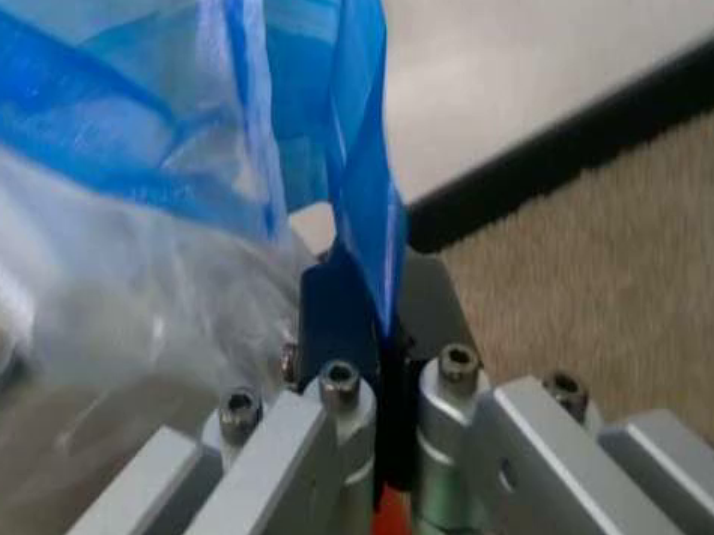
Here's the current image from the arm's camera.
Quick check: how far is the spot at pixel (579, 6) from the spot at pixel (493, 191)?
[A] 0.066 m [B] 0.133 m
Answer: [B] 0.133 m
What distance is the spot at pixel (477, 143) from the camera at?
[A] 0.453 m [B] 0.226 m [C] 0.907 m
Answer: [A] 0.453 m
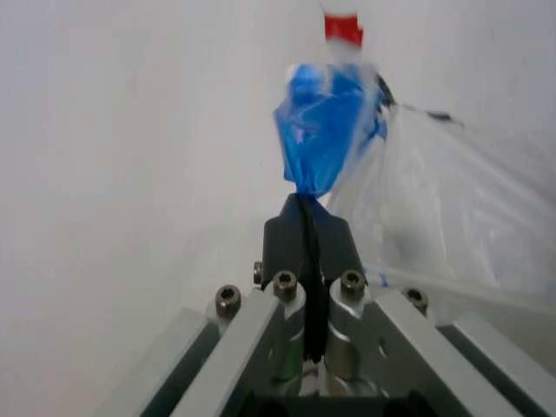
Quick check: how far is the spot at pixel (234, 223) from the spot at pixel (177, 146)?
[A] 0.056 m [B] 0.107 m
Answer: [B] 0.107 m
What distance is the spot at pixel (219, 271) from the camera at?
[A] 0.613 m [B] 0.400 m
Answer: [B] 0.400 m
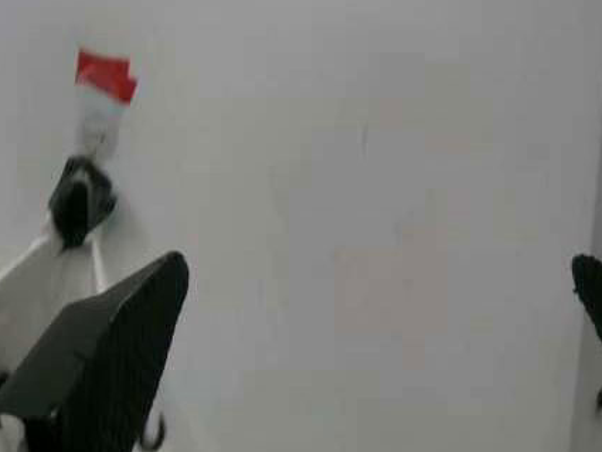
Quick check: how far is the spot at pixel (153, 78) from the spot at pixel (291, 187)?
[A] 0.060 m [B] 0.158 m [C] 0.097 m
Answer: [B] 0.158 m
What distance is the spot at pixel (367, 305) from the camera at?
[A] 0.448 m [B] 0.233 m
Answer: [A] 0.448 m
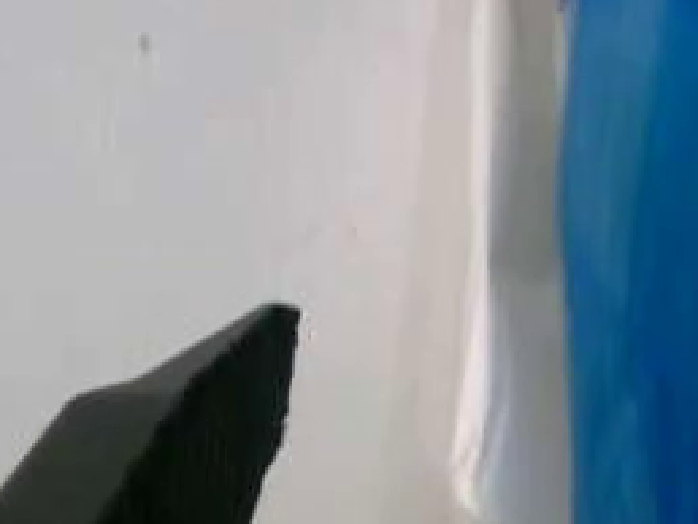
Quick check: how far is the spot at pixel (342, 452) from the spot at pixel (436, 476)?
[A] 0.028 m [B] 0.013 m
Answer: [A] 0.028 m
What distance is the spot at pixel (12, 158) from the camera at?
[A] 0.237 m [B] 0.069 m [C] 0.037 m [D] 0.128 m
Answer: [A] 0.237 m
